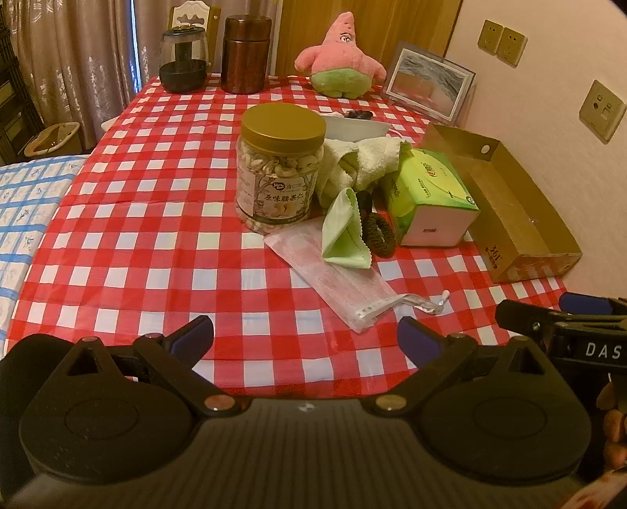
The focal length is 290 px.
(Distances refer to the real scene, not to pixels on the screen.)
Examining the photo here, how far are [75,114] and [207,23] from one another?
1.26 m

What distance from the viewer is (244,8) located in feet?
3.65

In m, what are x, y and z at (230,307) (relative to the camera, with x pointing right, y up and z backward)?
(-0.079, -0.062, -0.295)

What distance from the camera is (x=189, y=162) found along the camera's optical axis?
1.429 feet

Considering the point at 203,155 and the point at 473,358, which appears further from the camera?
the point at 203,155

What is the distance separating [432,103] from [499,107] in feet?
0.60

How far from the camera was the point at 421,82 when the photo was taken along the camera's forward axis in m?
0.64

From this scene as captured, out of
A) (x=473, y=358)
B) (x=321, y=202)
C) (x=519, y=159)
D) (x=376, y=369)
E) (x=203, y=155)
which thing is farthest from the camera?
(x=519, y=159)

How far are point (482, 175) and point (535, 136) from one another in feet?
0.52

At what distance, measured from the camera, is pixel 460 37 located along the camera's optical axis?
23.51 inches

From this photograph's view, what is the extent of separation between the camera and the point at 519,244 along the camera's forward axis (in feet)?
1.37

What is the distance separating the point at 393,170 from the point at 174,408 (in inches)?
14.50

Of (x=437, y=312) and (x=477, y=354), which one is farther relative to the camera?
(x=437, y=312)

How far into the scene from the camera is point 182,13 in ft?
2.99

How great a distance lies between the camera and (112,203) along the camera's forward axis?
0.36 meters

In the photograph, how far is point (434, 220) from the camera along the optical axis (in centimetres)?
33.5

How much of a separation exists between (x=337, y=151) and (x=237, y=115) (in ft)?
1.02

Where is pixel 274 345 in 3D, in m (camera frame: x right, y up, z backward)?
(-0.031, -0.095, -0.274)

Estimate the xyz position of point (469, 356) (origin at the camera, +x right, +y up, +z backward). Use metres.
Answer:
(0.053, -0.035, -0.078)

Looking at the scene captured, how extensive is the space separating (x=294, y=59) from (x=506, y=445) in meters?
0.88

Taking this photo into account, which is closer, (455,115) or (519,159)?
(519,159)

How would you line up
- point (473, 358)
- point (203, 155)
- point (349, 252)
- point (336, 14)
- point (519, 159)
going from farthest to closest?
point (336, 14) → point (519, 159) → point (203, 155) → point (349, 252) → point (473, 358)

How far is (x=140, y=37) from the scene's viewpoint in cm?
111.6
